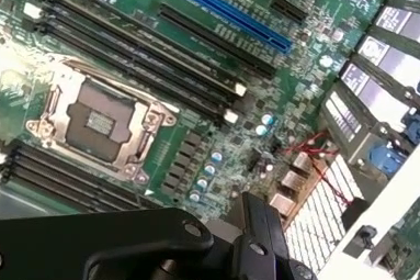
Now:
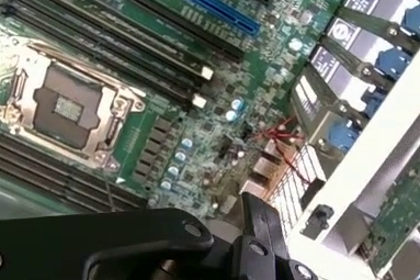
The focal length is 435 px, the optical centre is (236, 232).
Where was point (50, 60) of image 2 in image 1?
[85, 77]
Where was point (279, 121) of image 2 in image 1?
[307, 135]
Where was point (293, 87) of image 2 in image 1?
[323, 102]
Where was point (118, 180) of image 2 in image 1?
[147, 192]
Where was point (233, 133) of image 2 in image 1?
[261, 147]
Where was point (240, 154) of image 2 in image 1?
[269, 167]
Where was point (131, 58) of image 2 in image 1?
[163, 74]
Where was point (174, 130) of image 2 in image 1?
[204, 143]
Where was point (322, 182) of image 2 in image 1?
[363, 202]
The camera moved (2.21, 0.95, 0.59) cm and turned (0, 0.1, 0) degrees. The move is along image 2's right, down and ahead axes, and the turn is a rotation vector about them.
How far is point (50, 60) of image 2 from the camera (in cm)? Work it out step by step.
Same point in image 1: (85, 77)
Lens distortion: small
With the camera's turn undone = (85, 77) rotated by (0, -0.1, 0) degrees = (84, 77)
Disparity in x = 84 - 50 = 34 px
Pixels from centre = 84 - 236 = -152 px
Depth = (focal length · move right - pixels from centre · move ahead) / disparity = (435 · 2.21 - (-152) · 0.59) / 34 = (961.35 - (-89.68)) / 34 = 1051.03 / 34 = 30.9 cm
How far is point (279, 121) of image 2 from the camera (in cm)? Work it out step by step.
Same point in image 1: (307, 135)
Lens distortion: small
With the camera's turn undone = (307, 135) rotated by (0, -0.1, 0) degrees = (306, 135)
Disparity in x = 306 - 279 = 27 px
Pixels from centre = 306 - 236 = 70 px
Depth = (focal length · move right - pixels from centre · move ahead) / disparity = (435 · 2.21 - 70 · 0.59) / 27 = (961.35 - 41.3) / 27 = 920.05 / 27 = 34.1 cm
